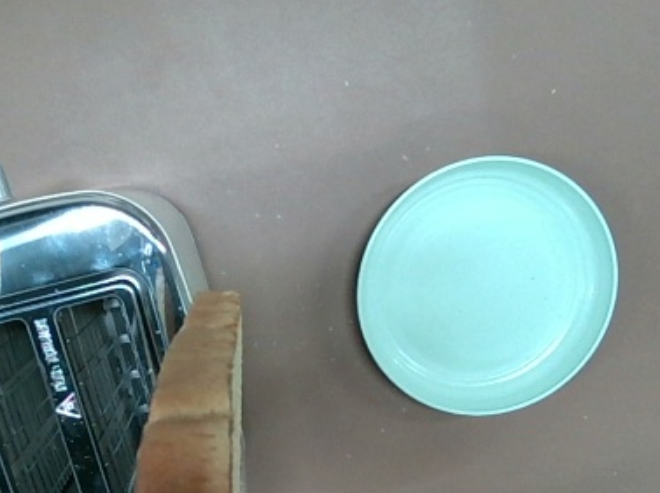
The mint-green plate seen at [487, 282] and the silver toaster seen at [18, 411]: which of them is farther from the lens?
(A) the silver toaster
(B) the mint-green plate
B
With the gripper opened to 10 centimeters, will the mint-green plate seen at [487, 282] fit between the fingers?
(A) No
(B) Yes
A
